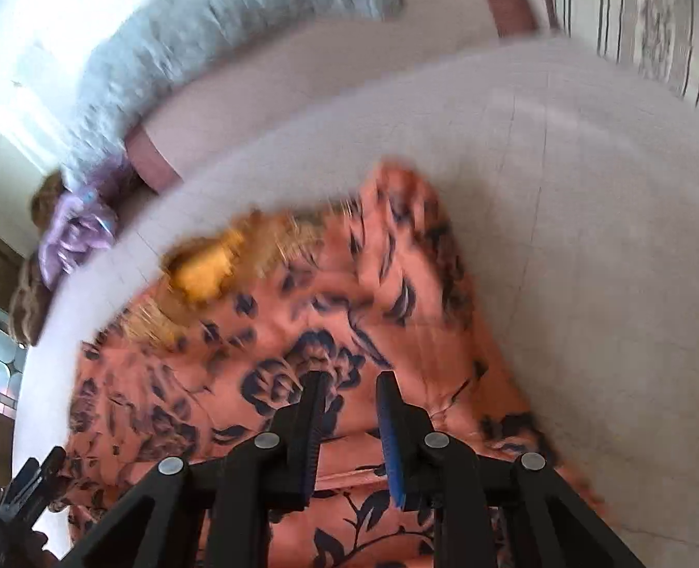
Operator: Distance of the spot at (152,132) from the lens?
Robot: 440 mm
Operator: Distance of the spot at (181,130) from the lens?
Robot: 449 mm
Operator: Distance of the spot at (592,276) from the lens?
Robot: 156 mm
Operator: Distance of the spot at (250,226) from the lens?
Robot: 274 mm
Operator: Distance of the spot at (505,79) from the lens?
Robot: 304 mm
